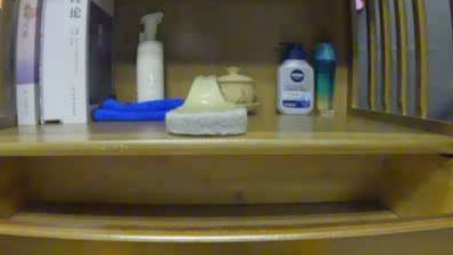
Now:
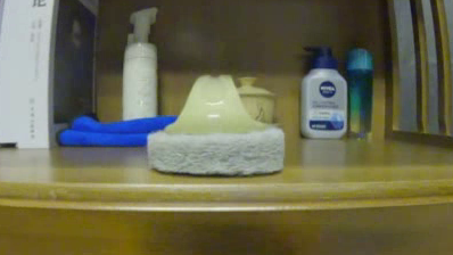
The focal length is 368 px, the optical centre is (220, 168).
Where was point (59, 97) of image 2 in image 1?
[92, 85]
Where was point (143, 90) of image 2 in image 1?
[153, 78]
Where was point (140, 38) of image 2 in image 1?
[149, 36]
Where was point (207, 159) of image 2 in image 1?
[200, 126]
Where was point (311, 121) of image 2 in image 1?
[284, 100]
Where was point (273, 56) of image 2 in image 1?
[255, 49]
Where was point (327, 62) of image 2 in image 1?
[297, 54]
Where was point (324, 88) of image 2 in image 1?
[295, 75]
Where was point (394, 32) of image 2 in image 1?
[354, 29]
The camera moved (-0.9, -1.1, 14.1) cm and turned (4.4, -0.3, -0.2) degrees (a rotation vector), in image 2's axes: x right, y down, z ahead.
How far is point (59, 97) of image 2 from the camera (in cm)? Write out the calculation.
Same point in image 1: (92, 85)
Lens distortion: too large to triangulate
Depth by eye ≈ 35.4 cm
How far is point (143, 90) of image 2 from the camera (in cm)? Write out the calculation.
Same point in image 1: (153, 78)
Lens distortion: too large to triangulate
Depth by eye ≈ 44.0 cm
